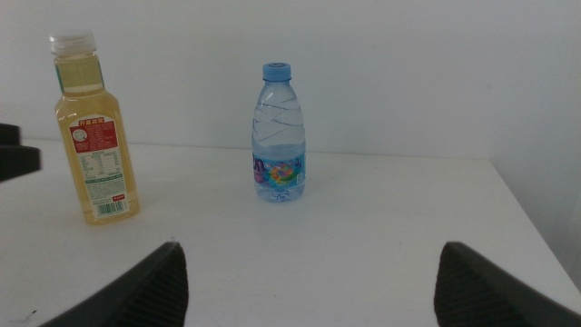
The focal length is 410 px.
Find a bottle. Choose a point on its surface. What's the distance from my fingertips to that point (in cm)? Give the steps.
Where the fingertips would meet: pixel (313, 272), depth: about 11.9 cm
Bottle: pixel (87, 112), depth: about 40.9 cm
Forward = object depth - fingertip depth = 40.9 - 11.9 = 29.0 cm
Right of the fingertips: about -20.8 cm
Down from the fingertips: about -8.2 cm
Total distance = sqrt(forward^2 + right^2 + down^2) = sqrt(29.0^2 + (-20.8)^2 + (-8.2)^2) = 36.6 cm
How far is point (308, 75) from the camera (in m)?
0.597
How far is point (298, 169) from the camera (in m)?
0.489
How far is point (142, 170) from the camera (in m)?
0.588
